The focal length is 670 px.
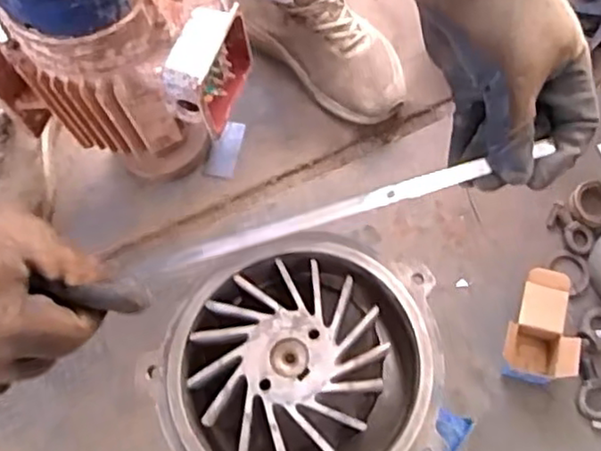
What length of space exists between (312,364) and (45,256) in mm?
153

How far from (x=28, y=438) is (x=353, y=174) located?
19.56 inches

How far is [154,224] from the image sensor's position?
2.840 ft

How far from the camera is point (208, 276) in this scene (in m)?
0.40

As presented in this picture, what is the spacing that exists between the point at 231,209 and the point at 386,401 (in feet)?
1.58

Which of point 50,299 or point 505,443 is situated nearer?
point 50,299

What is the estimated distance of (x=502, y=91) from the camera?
37.4 centimetres

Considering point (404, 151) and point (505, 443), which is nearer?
point (505, 443)

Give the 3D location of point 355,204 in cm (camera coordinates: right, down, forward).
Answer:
(3.4, -1.3, 40.5)

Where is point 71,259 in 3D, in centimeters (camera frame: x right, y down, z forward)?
(-11.9, 1.8, 37.4)

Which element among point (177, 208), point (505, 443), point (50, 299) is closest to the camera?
point (50, 299)

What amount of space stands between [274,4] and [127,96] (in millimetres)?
280

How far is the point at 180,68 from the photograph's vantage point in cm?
63.7

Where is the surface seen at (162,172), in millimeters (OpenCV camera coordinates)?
(-173, -69, 887)

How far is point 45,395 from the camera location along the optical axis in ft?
2.71

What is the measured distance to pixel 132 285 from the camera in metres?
0.38

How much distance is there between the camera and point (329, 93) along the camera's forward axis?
2.896 ft

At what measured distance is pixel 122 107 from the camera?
0.67 m

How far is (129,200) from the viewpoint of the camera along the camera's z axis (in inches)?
35.82

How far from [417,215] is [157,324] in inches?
13.65

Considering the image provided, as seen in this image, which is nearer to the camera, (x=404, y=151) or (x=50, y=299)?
(x=50, y=299)

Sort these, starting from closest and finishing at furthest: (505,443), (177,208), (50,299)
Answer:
(50,299) → (505,443) → (177,208)

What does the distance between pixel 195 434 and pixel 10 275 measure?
0.414ft
